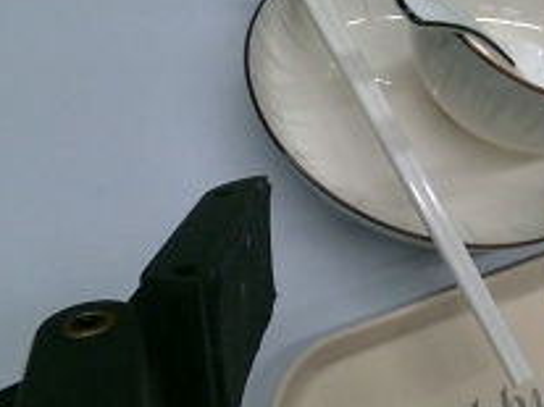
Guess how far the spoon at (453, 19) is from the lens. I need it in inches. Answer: 7.6
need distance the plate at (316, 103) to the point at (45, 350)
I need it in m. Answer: 0.211
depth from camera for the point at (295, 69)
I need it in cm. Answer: 27.6
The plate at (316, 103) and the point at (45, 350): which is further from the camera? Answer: plate at (316, 103)
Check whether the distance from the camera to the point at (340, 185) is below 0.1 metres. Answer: no
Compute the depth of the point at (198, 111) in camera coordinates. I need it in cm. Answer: 27.2
